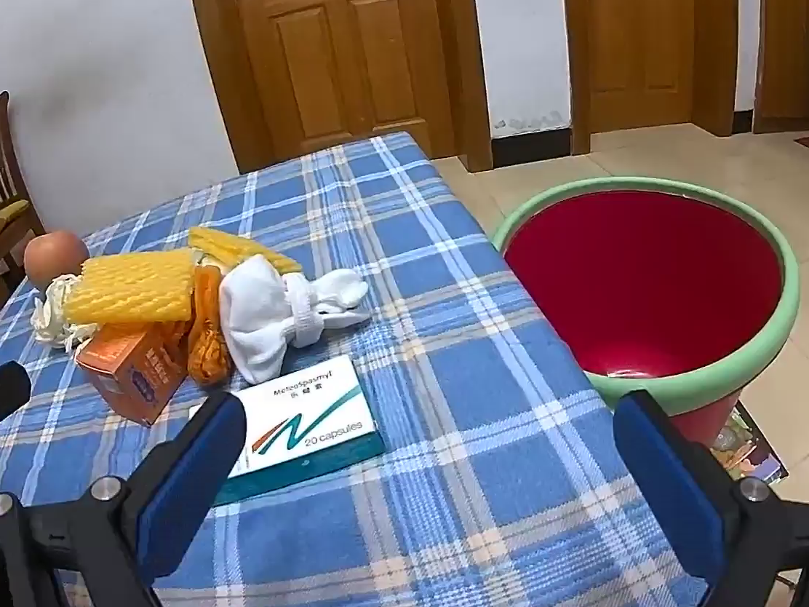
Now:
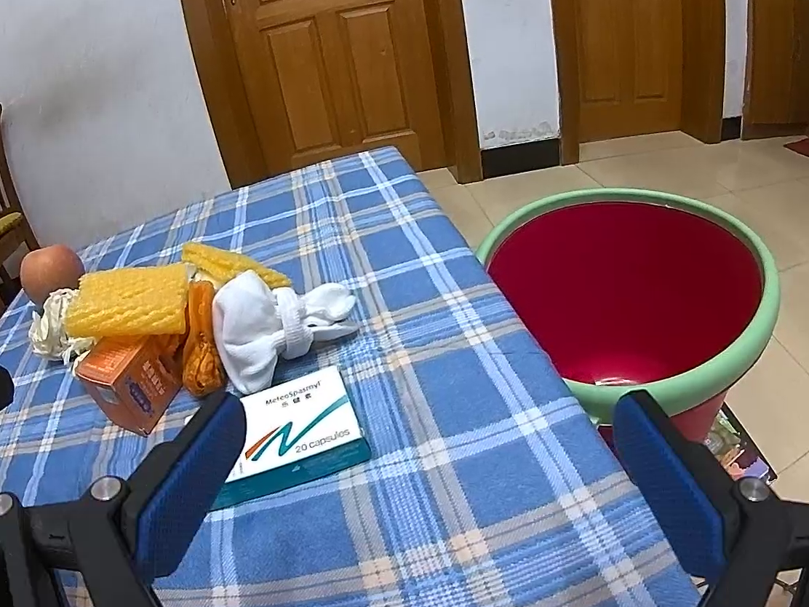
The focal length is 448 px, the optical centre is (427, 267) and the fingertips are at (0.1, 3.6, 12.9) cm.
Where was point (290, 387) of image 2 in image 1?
[300, 377]
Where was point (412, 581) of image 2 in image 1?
[427, 583]
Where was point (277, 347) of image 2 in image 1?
[286, 335]
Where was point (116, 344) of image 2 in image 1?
[118, 331]
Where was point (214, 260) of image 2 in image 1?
[222, 244]
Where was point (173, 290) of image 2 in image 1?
[178, 275]
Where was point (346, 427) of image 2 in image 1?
[359, 420]
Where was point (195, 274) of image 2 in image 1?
[202, 259]
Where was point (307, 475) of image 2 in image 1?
[316, 470]
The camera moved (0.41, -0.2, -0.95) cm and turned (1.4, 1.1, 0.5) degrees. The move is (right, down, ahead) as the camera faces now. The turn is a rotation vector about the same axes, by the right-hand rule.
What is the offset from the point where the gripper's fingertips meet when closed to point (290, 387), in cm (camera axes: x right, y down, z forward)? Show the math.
In image 1: (300, 377)
Lens distortion: small
Corrected for the turn = (300, 377) rotated by (-1.4, -1.1, -0.5) degrees = (291, 390)
Parallax in y = 390 − 387 = 3 px, too small to triangulate
Depth by eye ≈ 20.9 cm
Right of the camera ≈ -6.8 cm
Down from the camera ≈ 6.0 cm
Offset = (right, down, depth) − fingertips = (-6.8, 6.0, 20.9) − (0.1, 3.6, 12.9) = (-6.9, 2.4, 8.0) cm
Between the fingers? no
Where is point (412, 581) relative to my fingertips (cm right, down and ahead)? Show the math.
In image 1: (427, 583)
Lens distortion: too large to triangulate
Depth by eye ≈ 13.9 cm
Right of the camera ≈ -0.6 cm
Down from the camera ≈ 11.9 cm
Offset = (right, down, depth) − fingertips = (-0.6, 11.9, 13.9) − (0.1, 3.6, 12.9) = (-0.7, 8.3, 1.0) cm
Between the fingers? no
